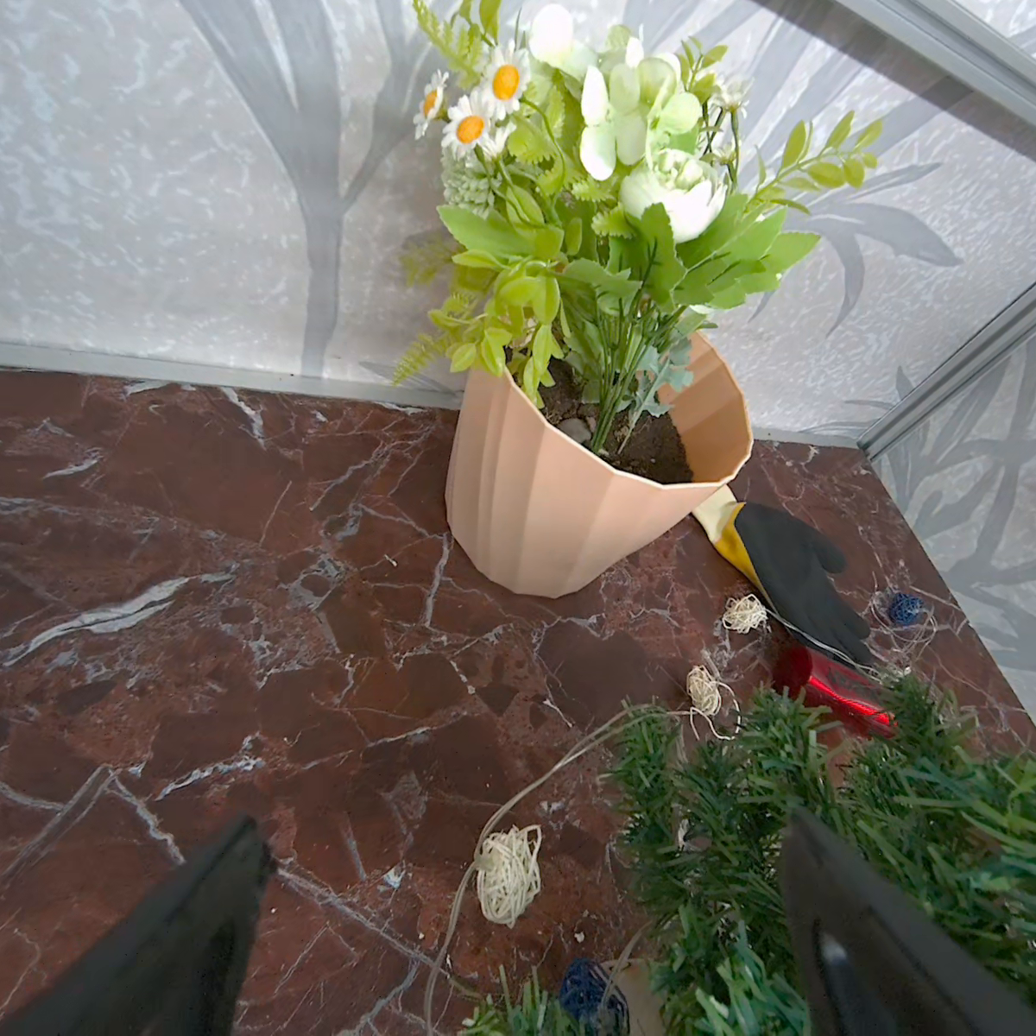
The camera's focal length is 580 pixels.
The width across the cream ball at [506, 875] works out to 4.1 centimeters.
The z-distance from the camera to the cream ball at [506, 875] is 35.0 centimeters.
